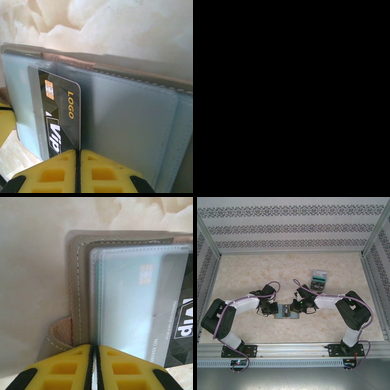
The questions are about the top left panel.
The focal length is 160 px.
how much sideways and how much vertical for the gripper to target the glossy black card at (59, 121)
left: 12 millimeters and up: 17 millimeters
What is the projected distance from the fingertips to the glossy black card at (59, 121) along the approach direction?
14 millimeters
